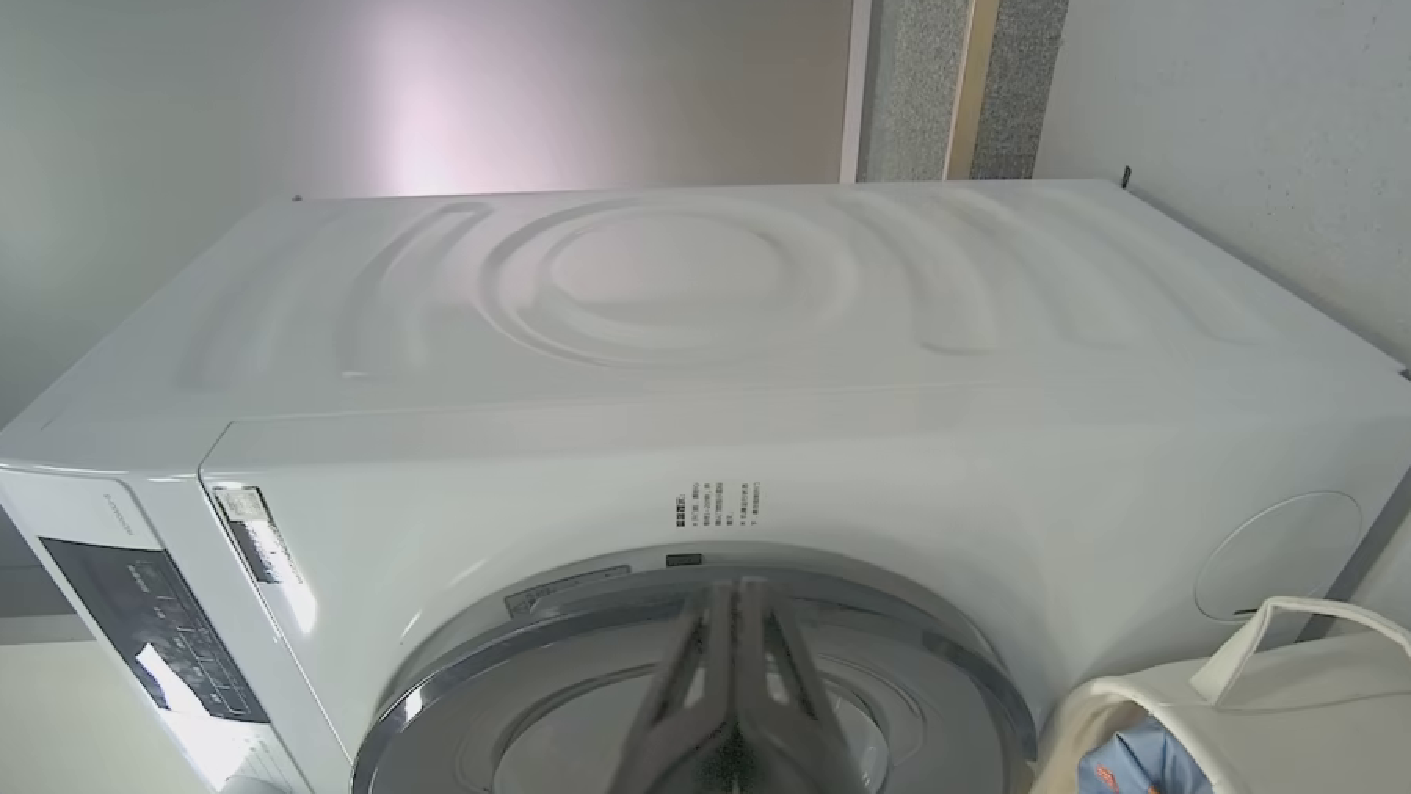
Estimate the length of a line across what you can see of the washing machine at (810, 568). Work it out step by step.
True span: about 80.2 cm
Opposite edges: (66, 592), (1352, 552)
Apparent span = sqrt((1352 - 66)^2 + (592 - 552)^2) = 1287 px
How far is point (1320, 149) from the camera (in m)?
0.541
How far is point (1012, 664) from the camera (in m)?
0.535
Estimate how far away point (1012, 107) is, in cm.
88.4
